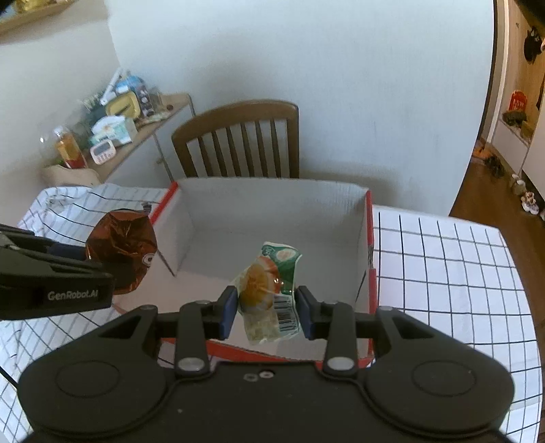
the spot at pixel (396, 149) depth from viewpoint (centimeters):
95.9
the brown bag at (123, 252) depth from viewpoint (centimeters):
17.3
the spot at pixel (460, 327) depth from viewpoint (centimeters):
25.4
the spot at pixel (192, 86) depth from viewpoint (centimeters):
93.8
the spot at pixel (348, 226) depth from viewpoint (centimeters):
34.9
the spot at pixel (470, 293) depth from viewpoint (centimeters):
28.3
